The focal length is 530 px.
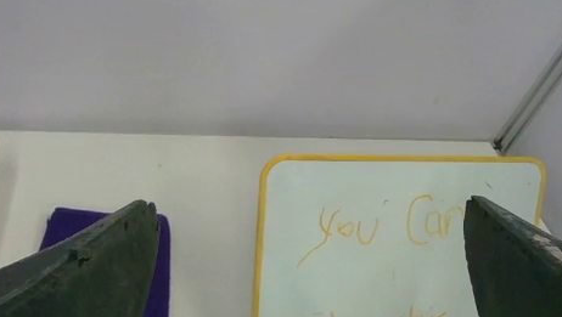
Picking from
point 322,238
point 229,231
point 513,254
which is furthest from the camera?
point 229,231

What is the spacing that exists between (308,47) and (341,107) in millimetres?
154

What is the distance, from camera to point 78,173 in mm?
750

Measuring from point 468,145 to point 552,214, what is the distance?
8.17 inches

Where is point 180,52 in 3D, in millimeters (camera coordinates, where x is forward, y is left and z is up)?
(755, 141, 151)

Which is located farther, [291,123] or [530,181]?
[291,123]

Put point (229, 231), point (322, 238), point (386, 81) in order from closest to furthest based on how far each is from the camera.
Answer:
1. point (322, 238)
2. point (229, 231)
3. point (386, 81)

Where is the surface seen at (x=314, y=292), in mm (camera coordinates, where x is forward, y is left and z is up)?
(554, -36, -140)

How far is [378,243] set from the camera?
563 mm

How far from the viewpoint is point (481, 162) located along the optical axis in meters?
0.58

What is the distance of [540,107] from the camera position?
3.310ft

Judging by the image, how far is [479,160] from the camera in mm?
579

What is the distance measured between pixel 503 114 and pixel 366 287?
25.03 inches

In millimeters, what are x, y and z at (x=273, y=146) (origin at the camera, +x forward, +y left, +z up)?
(886, 11, 21)

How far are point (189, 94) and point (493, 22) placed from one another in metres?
0.51

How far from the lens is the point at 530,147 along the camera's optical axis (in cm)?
103.5

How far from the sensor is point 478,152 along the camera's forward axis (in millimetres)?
1029

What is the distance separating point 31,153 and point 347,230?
47.0 centimetres

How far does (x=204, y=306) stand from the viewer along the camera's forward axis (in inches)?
25.73

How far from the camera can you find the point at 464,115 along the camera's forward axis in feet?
3.33

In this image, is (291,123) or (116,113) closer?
(116,113)

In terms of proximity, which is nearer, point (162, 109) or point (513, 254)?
point (513, 254)

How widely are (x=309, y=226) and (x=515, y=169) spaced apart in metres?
0.26
